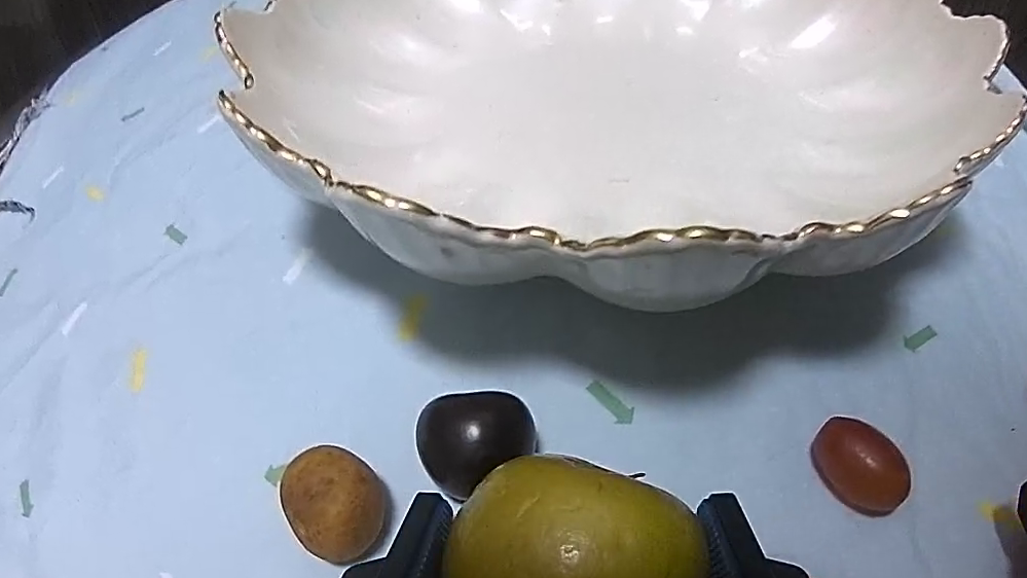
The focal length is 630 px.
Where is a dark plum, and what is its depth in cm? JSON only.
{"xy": [475, 436], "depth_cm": 14.2}
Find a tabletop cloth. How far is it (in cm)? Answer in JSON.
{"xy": [66, 369], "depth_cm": 17.1}
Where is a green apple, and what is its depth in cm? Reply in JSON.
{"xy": [573, 575], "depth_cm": 8.9}
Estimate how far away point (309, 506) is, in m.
0.133
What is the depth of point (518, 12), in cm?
27.2
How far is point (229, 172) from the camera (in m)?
0.224
